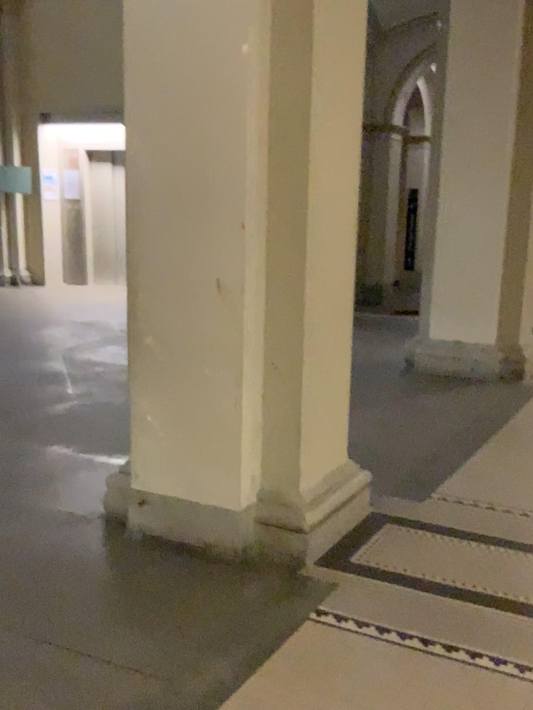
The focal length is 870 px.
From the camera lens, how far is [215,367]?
354 centimetres

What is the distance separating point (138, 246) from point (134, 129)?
1.54 ft

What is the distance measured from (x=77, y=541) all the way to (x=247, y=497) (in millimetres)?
783

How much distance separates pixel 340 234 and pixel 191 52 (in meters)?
0.95

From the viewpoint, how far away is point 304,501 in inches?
148

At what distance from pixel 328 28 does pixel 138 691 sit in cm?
254

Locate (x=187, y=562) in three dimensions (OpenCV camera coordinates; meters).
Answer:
(-0.33, 0.87, 3.61)

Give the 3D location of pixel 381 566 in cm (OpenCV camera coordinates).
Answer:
(48, 88, 358)

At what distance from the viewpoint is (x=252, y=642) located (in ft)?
9.62

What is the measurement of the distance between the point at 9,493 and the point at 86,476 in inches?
17.1

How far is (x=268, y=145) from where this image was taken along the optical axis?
347cm

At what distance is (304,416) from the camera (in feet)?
12.4

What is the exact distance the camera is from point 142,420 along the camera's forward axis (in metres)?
3.79

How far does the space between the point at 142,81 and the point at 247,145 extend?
490mm

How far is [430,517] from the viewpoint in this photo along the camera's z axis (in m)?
4.09

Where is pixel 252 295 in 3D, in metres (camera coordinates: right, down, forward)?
(-0.06, -0.24, 3.56)

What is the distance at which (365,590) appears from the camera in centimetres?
336

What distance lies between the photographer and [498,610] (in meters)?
3.18
